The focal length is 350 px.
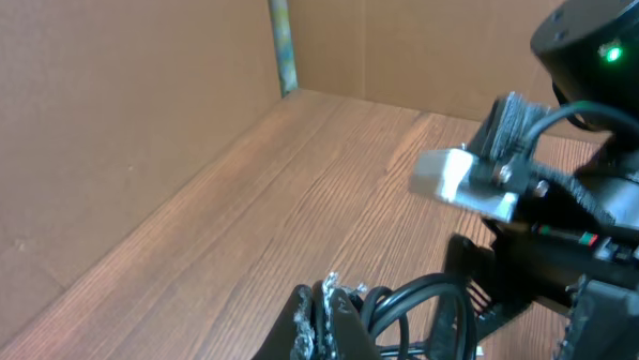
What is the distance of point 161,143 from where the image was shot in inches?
26.56

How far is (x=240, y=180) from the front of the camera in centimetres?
74.7

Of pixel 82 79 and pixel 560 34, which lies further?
pixel 82 79

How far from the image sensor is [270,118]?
925 millimetres

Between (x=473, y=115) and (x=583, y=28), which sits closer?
(x=583, y=28)

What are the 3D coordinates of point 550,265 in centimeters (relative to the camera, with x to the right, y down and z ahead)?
(10.7, 3.9, 15.8)

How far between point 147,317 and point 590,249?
56.5cm

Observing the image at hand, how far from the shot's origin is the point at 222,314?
0.520 m

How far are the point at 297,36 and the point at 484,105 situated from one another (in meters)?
0.506

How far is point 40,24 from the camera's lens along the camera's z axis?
463 millimetres

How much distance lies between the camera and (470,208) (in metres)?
0.153

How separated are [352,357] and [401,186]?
0.647 metres

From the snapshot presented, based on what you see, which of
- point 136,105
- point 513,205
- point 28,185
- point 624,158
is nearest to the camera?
point 513,205

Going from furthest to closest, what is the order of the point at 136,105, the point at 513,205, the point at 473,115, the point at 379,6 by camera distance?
the point at 473,115
the point at 379,6
the point at 136,105
the point at 513,205

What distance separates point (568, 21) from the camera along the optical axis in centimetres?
17.0

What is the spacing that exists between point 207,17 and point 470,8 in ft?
1.720

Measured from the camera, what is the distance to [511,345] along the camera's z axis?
45.1cm

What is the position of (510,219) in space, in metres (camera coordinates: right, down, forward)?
(0.085, 0.017, 0.152)

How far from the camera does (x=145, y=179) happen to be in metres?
0.663

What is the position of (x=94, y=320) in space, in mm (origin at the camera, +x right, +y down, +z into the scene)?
(-343, 215, 532)

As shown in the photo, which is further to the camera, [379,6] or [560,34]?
[379,6]

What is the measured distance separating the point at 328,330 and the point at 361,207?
1.939ft

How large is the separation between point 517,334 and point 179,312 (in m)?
0.485
